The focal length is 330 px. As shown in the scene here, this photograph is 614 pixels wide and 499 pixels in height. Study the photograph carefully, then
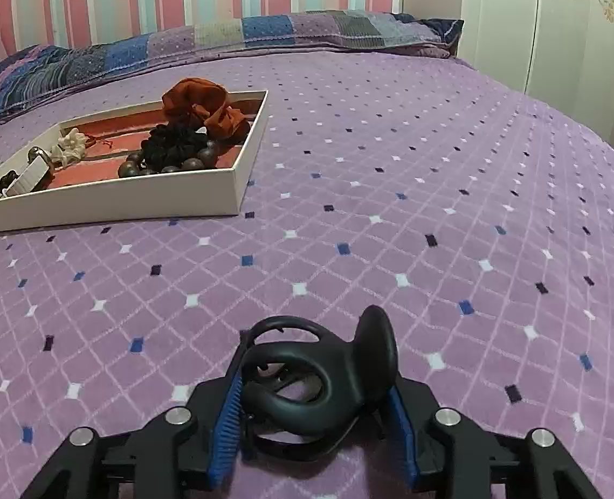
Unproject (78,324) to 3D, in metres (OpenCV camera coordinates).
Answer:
(-0.118, 0.036, 0.139)

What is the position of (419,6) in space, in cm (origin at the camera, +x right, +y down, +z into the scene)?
(53.2, -117.6, 121.8)

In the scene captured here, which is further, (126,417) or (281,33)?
(281,33)

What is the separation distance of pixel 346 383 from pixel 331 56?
975mm

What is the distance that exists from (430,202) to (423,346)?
0.404 ft

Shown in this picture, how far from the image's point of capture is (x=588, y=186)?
27.1 cm

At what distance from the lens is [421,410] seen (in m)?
0.078

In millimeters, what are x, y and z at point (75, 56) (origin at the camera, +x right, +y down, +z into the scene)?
(-963, -835, 969)

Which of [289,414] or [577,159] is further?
[577,159]

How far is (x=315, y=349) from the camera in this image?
10.4 cm

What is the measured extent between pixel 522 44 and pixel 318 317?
156.0 centimetres

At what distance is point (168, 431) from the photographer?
0.067 m

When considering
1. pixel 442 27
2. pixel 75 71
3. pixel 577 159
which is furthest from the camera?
pixel 442 27

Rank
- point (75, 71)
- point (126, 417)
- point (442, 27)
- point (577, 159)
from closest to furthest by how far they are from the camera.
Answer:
point (126, 417) → point (577, 159) → point (75, 71) → point (442, 27)

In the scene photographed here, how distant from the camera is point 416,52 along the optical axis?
1028 mm

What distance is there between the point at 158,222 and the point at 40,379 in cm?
13.0

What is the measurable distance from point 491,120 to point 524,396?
44.6 cm

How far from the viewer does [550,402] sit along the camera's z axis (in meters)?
0.100

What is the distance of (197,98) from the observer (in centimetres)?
28.0

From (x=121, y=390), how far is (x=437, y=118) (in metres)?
0.441

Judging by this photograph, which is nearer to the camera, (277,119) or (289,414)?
(289,414)

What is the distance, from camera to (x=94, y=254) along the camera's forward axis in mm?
184

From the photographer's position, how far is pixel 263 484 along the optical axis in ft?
0.293
